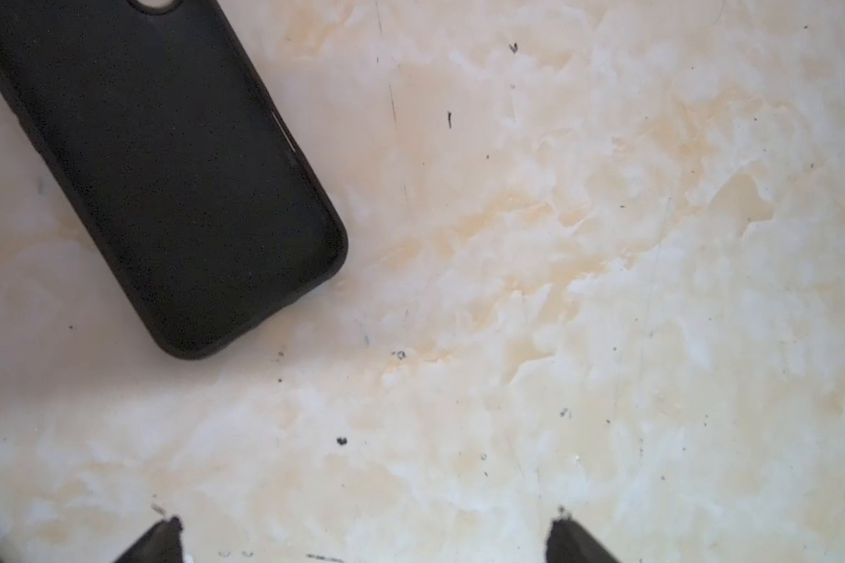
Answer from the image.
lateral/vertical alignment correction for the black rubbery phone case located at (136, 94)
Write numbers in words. Seventy-eight millimetres left, seventy-five millimetres up
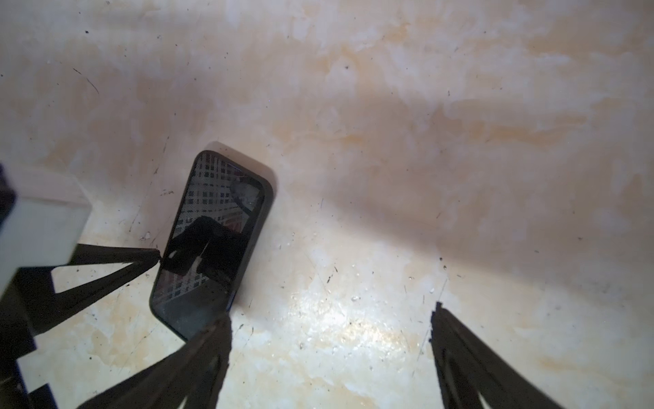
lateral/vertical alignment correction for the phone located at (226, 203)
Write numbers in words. Eighty-four millimetres left, zero millimetres up
